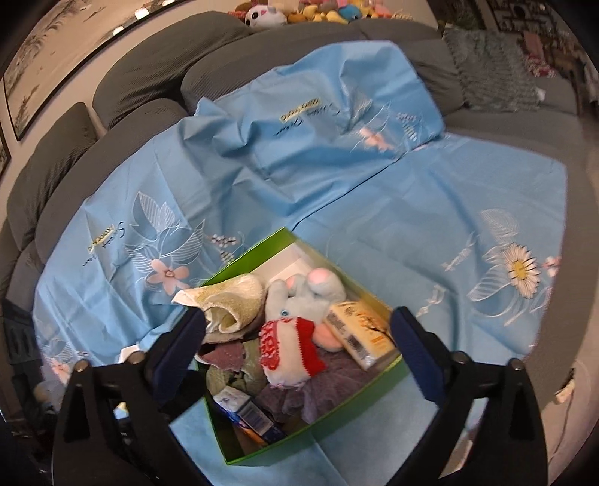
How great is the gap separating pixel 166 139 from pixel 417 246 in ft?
1.617

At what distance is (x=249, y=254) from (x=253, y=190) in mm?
171

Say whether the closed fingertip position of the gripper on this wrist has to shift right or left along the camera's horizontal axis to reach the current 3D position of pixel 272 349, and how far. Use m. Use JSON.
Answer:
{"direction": "left", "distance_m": 0.026}

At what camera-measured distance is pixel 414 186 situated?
15.80 inches

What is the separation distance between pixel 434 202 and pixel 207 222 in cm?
41.4

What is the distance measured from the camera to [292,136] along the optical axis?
42.8 centimetres

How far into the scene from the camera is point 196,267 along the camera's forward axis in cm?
43.1

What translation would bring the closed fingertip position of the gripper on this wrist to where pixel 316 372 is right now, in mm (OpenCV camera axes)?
(12, 72, 44)

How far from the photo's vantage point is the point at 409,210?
1.171ft

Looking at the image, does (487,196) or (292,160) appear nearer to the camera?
(487,196)

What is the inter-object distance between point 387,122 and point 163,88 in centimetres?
65.7

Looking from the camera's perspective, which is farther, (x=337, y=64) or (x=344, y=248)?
(x=337, y=64)

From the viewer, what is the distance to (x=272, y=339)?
19.2 centimetres

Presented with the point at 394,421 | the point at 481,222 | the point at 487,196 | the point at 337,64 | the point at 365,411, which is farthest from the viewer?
the point at 337,64

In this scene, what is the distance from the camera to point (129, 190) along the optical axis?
365 mm

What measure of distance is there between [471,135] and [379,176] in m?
0.358

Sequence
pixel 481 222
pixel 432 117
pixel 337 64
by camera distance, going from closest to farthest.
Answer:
pixel 481 222 < pixel 337 64 < pixel 432 117

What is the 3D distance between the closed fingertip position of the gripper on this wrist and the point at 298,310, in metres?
0.116

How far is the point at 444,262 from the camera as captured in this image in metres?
0.253

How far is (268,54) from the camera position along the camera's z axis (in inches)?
19.64

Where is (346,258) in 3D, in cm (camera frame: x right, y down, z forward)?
(7.1, 2.1, 35.8)

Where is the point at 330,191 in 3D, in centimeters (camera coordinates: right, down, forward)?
(6.5, -11.7, 49.7)

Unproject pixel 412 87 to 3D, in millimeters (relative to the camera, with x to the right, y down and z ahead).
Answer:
(259, -367, 395)

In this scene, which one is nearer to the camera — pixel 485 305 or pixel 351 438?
pixel 351 438

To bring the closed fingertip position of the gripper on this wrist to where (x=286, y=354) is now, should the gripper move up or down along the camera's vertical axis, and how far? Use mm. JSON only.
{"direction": "down", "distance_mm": 55}

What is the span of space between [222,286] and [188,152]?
10.55 inches

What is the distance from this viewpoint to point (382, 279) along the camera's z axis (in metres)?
0.294
